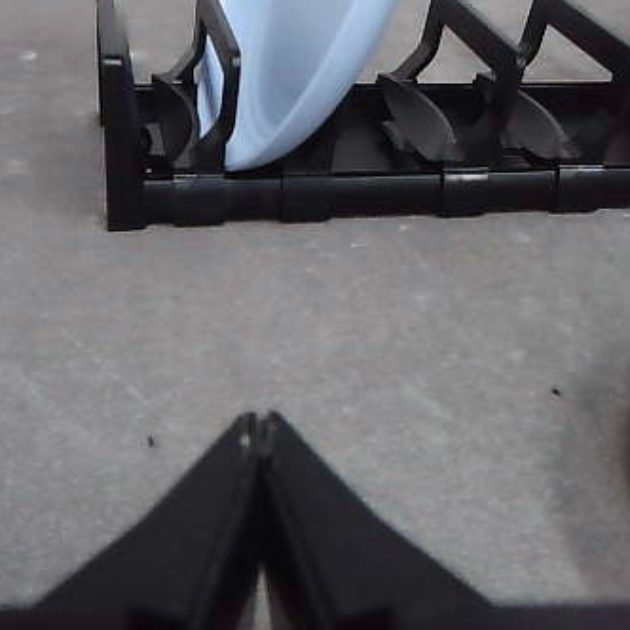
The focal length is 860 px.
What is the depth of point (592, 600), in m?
0.241
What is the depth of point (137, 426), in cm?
27.9
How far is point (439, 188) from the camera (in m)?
0.399
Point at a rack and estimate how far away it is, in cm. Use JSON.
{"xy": [500, 141], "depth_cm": 40.2}
